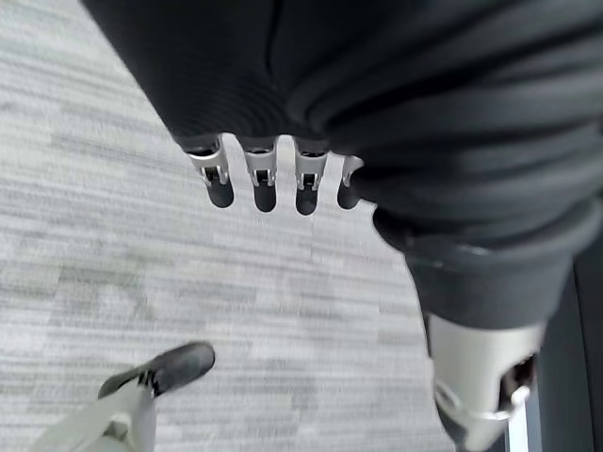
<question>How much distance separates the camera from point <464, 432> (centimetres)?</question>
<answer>Its depth is about 9.1 cm.</answer>
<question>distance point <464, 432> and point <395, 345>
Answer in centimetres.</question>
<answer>~72.7 cm</answer>
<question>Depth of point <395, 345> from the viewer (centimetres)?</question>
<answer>76.5 cm.</answer>
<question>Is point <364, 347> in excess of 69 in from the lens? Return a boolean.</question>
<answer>false</answer>
